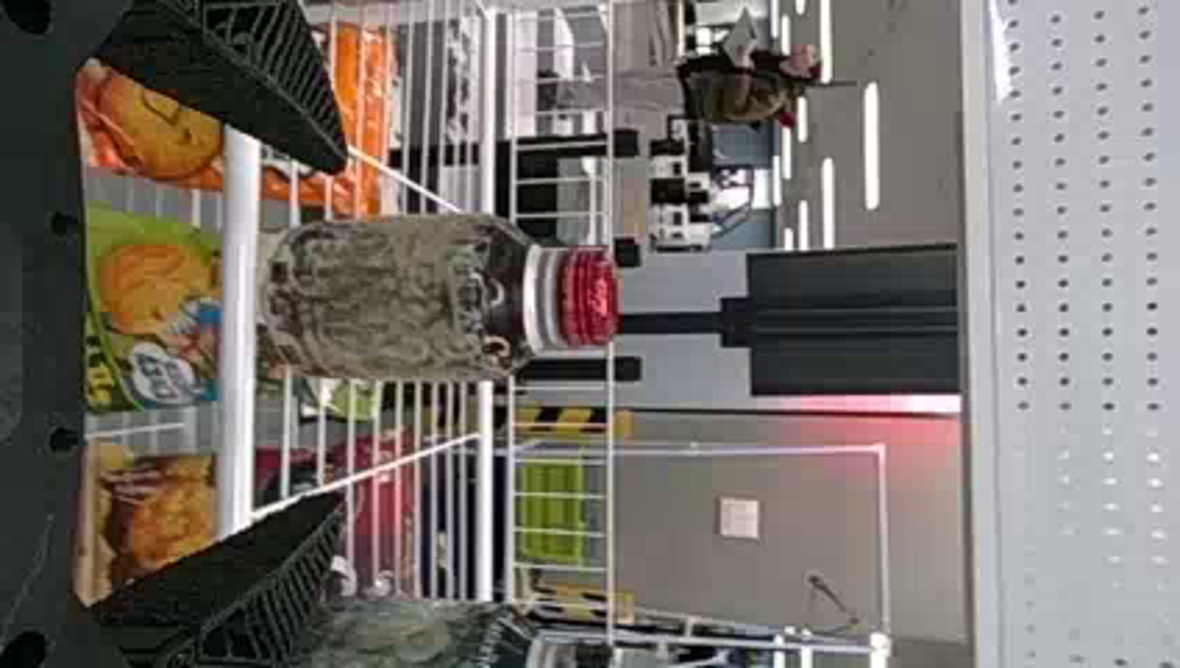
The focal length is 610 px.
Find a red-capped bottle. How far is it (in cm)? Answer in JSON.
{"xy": [407, 299], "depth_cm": 21.4}
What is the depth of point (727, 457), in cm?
198.1
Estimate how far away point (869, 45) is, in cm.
589.4
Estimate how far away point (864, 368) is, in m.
1.316
